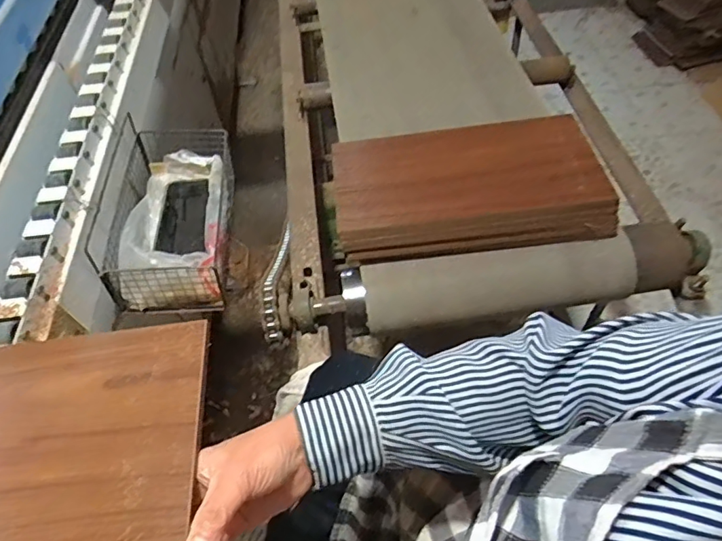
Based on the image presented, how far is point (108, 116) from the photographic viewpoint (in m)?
0.688

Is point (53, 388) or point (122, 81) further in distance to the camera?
point (122, 81)

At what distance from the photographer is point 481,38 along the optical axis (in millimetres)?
1122

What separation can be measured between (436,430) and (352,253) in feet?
1.278

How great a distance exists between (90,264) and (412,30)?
91.9 cm

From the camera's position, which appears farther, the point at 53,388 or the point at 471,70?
the point at 471,70

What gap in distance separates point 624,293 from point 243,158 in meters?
1.651

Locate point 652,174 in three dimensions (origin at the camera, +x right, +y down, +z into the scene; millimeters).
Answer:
(1222, -402, 2122)

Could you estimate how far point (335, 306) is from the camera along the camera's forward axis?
2.500ft

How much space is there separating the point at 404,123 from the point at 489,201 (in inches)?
12.27

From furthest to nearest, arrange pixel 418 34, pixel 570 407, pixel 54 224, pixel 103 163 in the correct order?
pixel 418 34 → pixel 103 163 → pixel 54 224 → pixel 570 407

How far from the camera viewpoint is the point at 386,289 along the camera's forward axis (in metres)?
0.748

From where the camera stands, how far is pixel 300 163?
99.7 cm

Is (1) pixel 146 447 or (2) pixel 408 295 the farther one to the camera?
(2) pixel 408 295

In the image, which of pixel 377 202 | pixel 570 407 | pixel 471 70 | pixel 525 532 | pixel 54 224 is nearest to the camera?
pixel 525 532

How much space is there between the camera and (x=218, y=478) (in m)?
0.343

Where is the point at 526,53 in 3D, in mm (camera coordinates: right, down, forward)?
(475, -623, 1456)

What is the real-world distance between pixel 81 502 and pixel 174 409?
0.083 metres

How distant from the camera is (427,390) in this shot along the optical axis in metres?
0.392

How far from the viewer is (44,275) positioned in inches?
20.14

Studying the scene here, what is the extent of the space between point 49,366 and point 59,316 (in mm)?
115

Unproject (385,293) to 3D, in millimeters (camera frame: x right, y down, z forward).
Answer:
(36, 34, 748)

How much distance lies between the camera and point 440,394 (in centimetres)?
38.9
